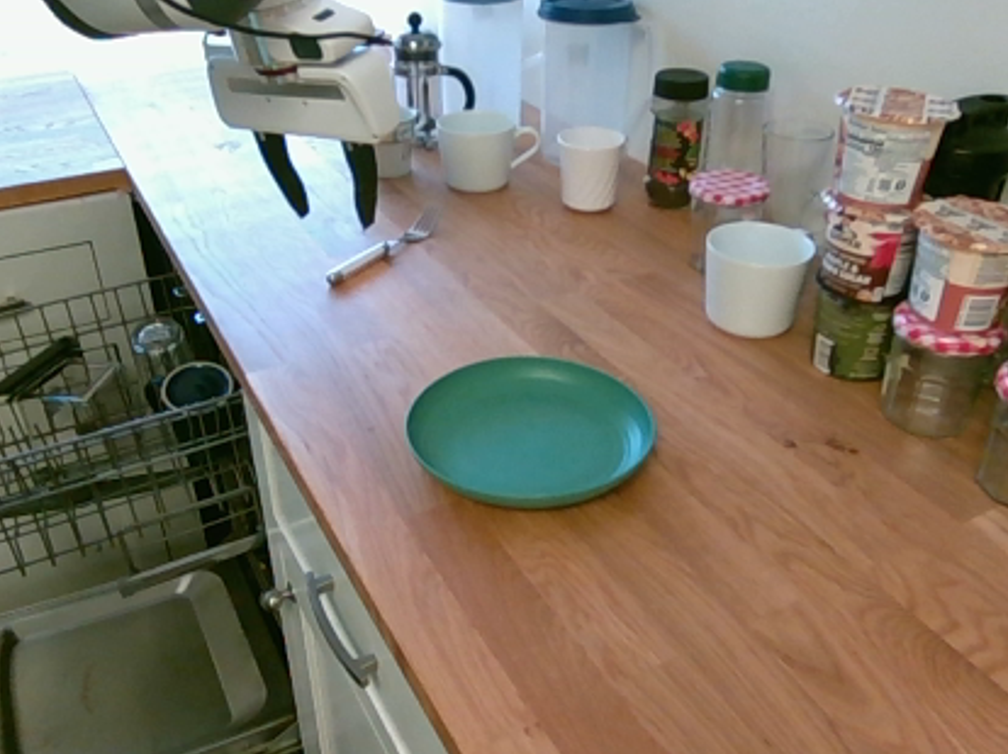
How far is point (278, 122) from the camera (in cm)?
87.8
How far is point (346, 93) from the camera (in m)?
0.81
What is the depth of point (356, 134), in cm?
83.5
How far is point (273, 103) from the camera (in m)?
0.86
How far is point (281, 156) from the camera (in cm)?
91.8
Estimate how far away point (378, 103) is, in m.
0.81
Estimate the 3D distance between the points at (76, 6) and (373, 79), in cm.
23.5
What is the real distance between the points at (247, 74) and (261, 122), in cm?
4.8
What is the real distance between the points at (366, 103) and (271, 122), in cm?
12.9
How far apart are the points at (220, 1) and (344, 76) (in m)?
0.12
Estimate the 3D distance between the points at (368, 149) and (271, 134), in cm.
10.6
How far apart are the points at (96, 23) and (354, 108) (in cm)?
21.1
